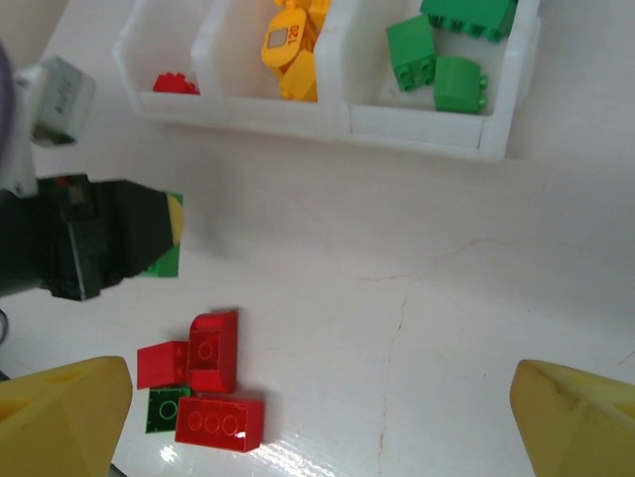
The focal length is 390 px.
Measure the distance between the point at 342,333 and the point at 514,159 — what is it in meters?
0.170

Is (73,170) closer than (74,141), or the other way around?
(74,141)

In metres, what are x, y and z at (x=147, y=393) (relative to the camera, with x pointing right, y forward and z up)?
(-0.147, 0.339, -0.135)

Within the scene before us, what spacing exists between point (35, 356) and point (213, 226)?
10.07 inches

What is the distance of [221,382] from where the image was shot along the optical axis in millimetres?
291

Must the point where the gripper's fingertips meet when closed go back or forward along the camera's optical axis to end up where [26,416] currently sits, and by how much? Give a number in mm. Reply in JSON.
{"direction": "back", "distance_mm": 29}

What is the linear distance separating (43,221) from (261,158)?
194 mm

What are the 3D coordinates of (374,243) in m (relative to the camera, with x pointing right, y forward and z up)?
(0.044, 0.291, -0.004)

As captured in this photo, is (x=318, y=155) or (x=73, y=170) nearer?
(x=318, y=155)

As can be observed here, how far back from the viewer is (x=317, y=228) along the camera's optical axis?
31.4cm

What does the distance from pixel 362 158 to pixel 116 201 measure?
0.601 feet

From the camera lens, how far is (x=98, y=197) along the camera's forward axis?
21.6 centimetres

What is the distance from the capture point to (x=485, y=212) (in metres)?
0.264

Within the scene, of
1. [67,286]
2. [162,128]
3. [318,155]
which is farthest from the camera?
[162,128]

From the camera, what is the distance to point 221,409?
27.9 cm

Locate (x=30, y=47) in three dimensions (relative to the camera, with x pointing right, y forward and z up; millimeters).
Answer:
(-487, 659, 326)

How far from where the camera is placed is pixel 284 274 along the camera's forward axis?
12.41 inches

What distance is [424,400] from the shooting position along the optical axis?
247 millimetres

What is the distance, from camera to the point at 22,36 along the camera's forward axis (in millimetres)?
649

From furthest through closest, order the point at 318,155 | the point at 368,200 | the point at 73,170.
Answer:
the point at 73,170 > the point at 318,155 > the point at 368,200

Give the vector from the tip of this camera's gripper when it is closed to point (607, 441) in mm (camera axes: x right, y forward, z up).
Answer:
(48, -29, 0)

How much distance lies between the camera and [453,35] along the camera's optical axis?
30.8 cm

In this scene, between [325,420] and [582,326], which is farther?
[325,420]

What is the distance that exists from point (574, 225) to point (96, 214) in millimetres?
282

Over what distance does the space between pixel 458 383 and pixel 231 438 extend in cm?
15.8

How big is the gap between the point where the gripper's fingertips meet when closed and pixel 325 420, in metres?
0.198

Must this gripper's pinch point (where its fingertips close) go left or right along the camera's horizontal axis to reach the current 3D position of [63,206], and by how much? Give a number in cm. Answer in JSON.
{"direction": "left", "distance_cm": 12.9}
